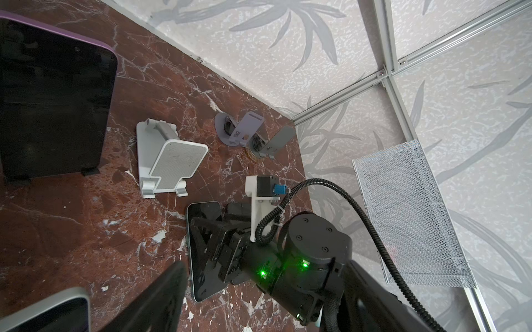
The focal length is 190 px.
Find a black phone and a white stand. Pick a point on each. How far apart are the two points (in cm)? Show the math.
Black phone: pixel (207, 284), depth ≈ 31.7 cm
White stand: pixel (170, 158), depth ≈ 25.5 cm
Offset across the image ≈ 20.1 cm
Depth offset = 31.7 - 25.5 = 6.2 cm
Total distance = √(offset across the image² + depth offset²) = √(20.1² + 6.2²) = 21.0 cm
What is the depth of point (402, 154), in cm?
53.6
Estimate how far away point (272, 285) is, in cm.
23.9
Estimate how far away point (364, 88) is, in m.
0.69
